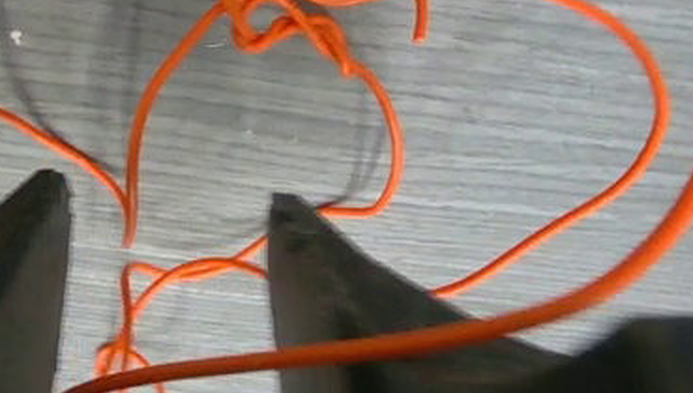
Tell me how far into the scene pixel column 452, row 193 sits, measured from the camera.

18cm

depth of pixel column 208, row 158

17cm

From this vantage point, how far off is pixel column 10, row 96?

15cm

please estimate depth for pixel column 32, row 246

10cm

For this image, determine the depth of pixel column 426, row 36.

15cm

Work out how far pixel column 100, row 296 is from the camera's viewpoint.

19cm

what is distance of pixel column 527, row 176 to the camera

18cm

